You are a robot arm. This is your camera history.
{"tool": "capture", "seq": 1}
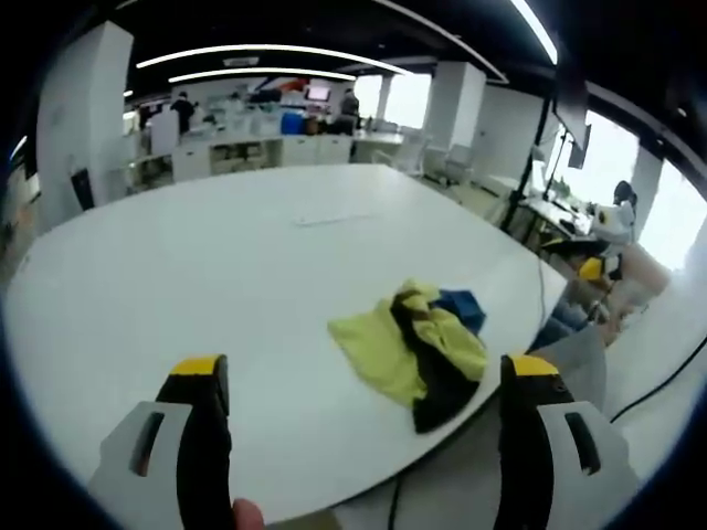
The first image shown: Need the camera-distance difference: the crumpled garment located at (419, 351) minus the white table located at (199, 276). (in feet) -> Around -0.2 ft.
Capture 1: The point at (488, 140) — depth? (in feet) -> Around 13.5 ft.
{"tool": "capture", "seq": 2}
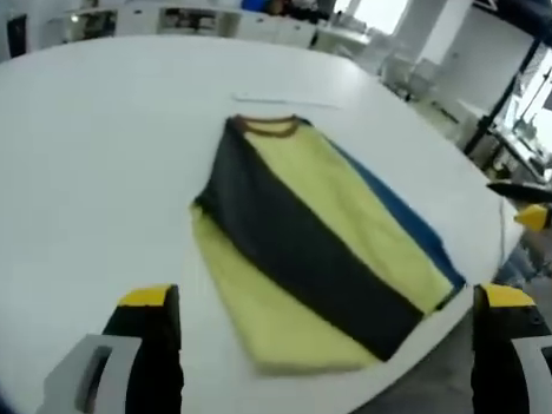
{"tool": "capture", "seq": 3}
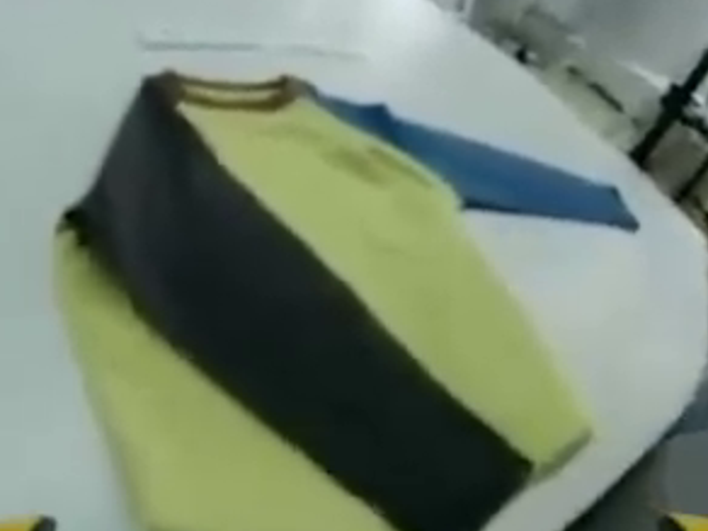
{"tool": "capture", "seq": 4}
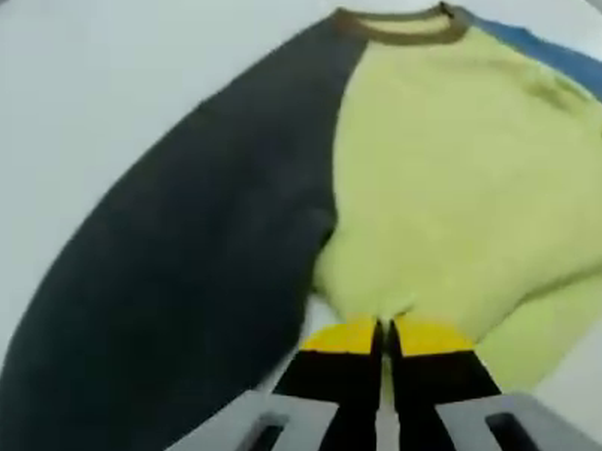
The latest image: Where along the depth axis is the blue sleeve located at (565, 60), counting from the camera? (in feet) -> Around 0.8 ft.
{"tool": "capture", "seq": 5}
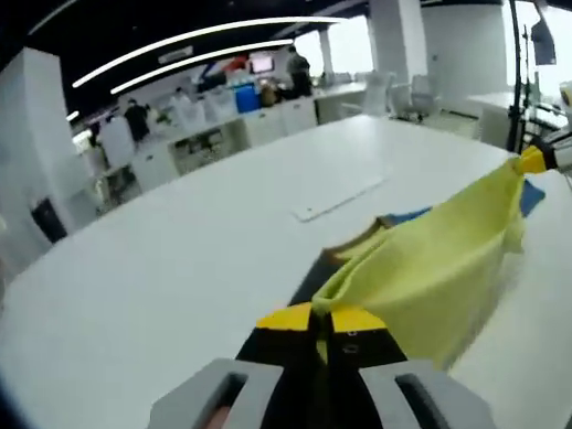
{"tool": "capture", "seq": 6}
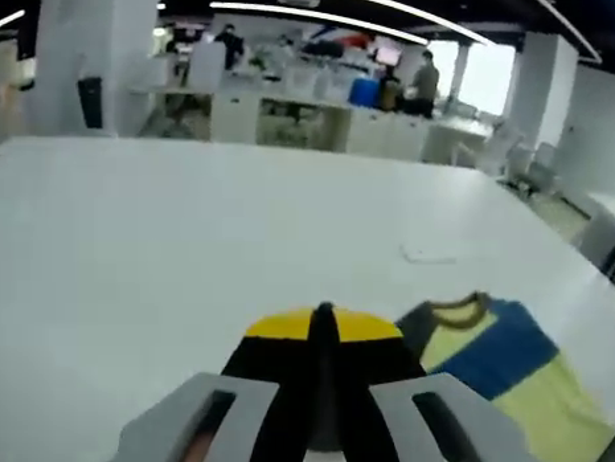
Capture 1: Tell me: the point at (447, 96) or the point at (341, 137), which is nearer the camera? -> The point at (341, 137).
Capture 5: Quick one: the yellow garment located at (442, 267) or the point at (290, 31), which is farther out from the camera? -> The point at (290, 31).
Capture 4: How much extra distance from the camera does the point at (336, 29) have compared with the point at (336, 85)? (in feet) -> Around 0.1 ft.
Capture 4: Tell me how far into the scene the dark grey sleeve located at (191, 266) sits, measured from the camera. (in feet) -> Around 0.5 ft.
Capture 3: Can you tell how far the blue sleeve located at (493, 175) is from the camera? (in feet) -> Around 1.7 ft.
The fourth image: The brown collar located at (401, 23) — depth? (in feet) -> Around 0.8 ft.
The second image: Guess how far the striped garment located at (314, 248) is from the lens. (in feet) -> Around 1.0 ft.
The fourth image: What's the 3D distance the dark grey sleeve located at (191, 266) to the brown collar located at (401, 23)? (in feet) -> Around 0.8 ft.
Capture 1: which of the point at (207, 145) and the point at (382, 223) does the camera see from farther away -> The point at (207, 145).
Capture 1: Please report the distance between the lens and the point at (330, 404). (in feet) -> Around 0.8 ft.
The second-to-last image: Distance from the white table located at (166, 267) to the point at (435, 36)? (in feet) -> Around 18.5 ft.
